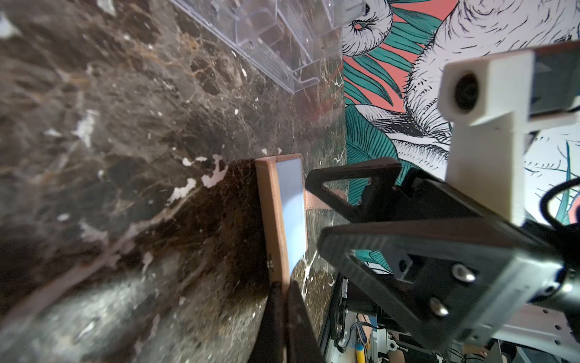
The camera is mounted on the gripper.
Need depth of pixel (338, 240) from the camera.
approx. 10.4 centimetres
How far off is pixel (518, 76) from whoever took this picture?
approx. 9.6 centimetres
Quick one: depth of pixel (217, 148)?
approx. 11.3 centimetres
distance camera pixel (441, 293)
approx. 10.4 centimetres
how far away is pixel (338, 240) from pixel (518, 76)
approx. 11.2 centimetres
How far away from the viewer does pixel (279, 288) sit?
approx. 8.6 centimetres
